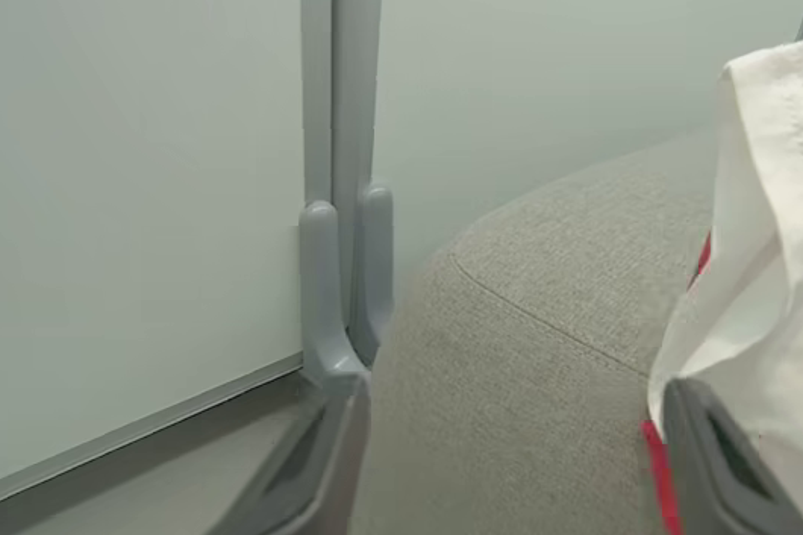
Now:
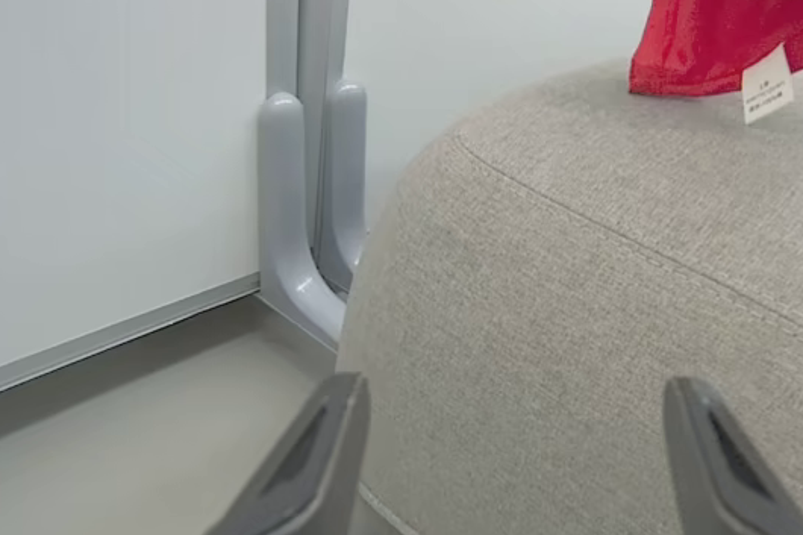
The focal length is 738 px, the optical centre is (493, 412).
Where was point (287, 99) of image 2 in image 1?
[322, 206]
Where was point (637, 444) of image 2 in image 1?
[592, 512]
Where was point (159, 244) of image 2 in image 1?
[215, 333]
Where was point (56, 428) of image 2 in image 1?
[128, 491]
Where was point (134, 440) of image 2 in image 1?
[193, 501]
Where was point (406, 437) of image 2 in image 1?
[414, 503]
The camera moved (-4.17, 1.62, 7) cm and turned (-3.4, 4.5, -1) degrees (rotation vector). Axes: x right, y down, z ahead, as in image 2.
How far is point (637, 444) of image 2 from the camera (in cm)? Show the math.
Same point in image 1: (592, 512)
Lens distortion: small
Without the rotation = (592, 512) rotated by (3.4, -4.5, 1) degrees = (532, 468)
Shift in x = 532 - 637 = -105 px
Pixels from centre = 532 - 493 = 39 px
Depth = (focal length * move right - pixels from centre * move ahead) / shift = (738 * (-4.17) - 39 * 7) / (-105) = (-3077.46 - 273) / (-105) = -3350.46 / (-105) = 31.9 cm
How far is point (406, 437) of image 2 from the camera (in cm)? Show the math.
Same point in image 1: (414, 503)
Lens distortion: small
Without the rotation = (414, 503) rotated by (3.4, -4.5, 1) degrees = (354, 458)
Shift in x = 354 - 406 = -52 px
Pixels from centre = 354 - 493 = -139 px
Depth = (focal length * move right - pixels from centre * move ahead) / shift = (738 * (-4.17) - (-139) * 7) / (-52) = (-3077.46 - (-973)) / (-52) = -2104.46 / (-52) = 40.5 cm
